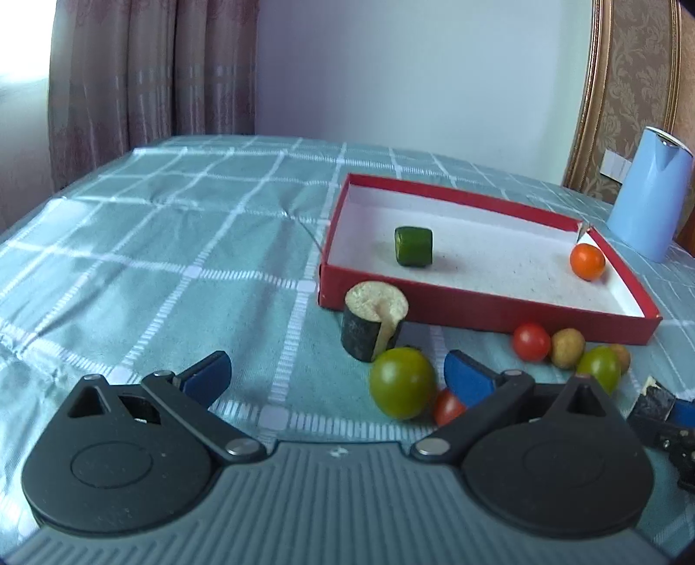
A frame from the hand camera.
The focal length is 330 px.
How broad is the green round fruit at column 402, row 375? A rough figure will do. About 3 cm across.
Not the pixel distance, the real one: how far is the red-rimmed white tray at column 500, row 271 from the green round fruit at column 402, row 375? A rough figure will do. About 18 cm apart.
